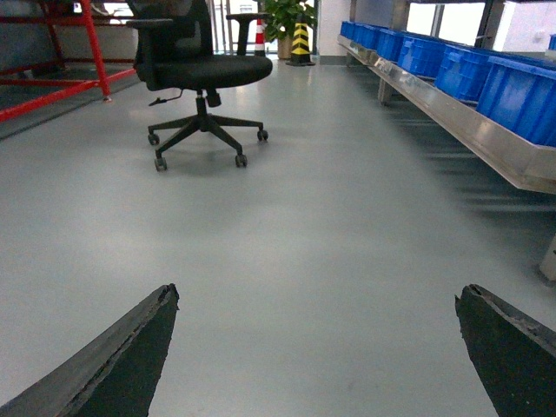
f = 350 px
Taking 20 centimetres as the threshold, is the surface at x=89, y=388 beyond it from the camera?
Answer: Nope.
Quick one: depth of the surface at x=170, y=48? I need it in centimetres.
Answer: Approx. 161.2 centimetres.
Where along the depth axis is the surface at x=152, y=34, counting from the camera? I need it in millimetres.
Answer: Approx. 1379 millimetres.
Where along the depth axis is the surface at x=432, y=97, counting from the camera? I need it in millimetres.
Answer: Approx. 1323 millimetres.
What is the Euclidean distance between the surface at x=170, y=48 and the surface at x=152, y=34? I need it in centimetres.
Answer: Approx. 24.1 centimetres.
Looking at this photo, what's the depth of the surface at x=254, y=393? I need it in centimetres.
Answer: Approx. 67.4 centimetres.
